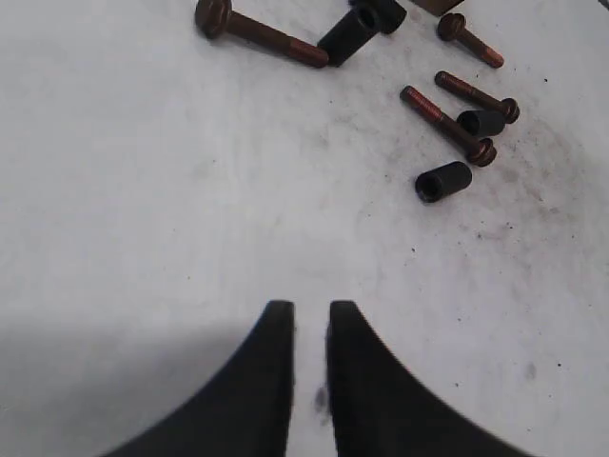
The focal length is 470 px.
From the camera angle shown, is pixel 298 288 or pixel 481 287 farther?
pixel 481 287

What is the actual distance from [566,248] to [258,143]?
260 millimetres

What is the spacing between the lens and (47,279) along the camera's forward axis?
0.144m

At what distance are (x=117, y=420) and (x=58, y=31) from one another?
0.443ft

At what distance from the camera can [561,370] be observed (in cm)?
29.1

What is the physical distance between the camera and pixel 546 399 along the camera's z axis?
0.272 metres

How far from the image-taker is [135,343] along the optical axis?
0.152 meters

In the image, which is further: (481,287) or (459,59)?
(459,59)

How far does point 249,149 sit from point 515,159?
22.8 cm

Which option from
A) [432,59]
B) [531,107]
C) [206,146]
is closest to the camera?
[206,146]

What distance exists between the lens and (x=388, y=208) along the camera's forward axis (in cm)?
24.7

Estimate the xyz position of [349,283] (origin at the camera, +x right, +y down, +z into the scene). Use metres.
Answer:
(0.020, 0.034, 0.214)

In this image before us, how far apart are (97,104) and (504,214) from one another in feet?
0.832

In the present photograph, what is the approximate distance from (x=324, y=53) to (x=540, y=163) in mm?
215

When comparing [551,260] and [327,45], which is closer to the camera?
[327,45]

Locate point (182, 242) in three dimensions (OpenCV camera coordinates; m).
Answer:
(-0.045, 0.013, 0.173)

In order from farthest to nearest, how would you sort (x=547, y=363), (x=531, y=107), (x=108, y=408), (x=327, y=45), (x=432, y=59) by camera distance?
(x=531, y=107)
(x=432, y=59)
(x=547, y=363)
(x=327, y=45)
(x=108, y=408)

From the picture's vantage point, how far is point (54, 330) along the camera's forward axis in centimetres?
14.0

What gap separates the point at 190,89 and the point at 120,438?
5.16 inches

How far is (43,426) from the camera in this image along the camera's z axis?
0.131 m

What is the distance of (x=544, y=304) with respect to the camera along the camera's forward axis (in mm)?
305

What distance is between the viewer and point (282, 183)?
0.689ft

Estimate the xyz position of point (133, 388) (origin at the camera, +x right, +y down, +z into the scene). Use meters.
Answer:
(-0.053, 0.056, 0.147)
